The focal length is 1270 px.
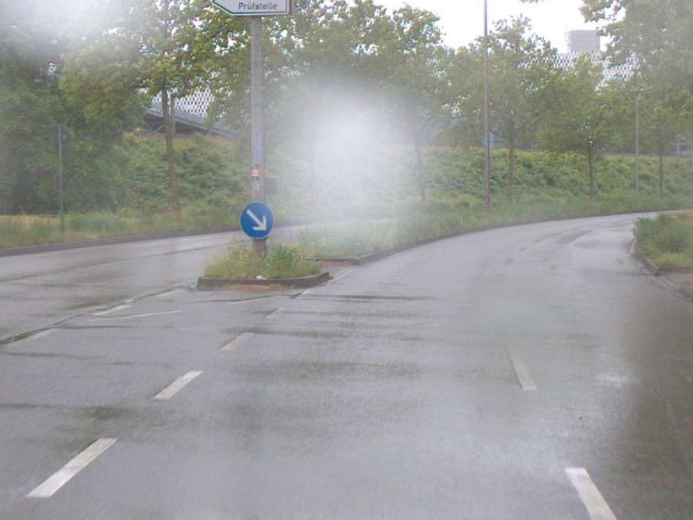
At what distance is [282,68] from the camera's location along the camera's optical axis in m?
60.6

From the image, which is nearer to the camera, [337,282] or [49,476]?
[49,476]

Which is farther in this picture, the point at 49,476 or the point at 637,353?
the point at 637,353

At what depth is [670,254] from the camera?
25.6 metres

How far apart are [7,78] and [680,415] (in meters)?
68.8

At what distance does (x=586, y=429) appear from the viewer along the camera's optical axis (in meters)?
8.24

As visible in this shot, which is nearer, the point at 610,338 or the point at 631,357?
the point at 631,357

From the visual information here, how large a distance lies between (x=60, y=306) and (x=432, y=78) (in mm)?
58767

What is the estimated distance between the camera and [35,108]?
220 ft

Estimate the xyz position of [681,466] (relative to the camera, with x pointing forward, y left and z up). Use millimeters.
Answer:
(7176, -1896, -1110)

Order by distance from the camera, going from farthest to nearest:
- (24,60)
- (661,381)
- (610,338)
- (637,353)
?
(24,60)
(610,338)
(637,353)
(661,381)

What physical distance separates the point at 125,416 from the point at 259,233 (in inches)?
496

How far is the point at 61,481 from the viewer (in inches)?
257

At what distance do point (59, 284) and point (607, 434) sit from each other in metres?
13.3

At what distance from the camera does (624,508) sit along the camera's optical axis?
6.24 metres

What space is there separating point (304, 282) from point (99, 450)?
42.9ft

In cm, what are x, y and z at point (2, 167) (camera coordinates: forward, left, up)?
(6801, 1835, 471)

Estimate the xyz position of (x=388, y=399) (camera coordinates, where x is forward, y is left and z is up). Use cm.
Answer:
(927, -30, -96)

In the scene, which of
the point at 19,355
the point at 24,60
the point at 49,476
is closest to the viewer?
the point at 49,476

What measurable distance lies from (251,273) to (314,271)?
4.21 feet

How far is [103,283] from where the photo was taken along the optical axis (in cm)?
2003

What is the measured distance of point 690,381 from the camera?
34.0 feet

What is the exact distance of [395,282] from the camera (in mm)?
21128
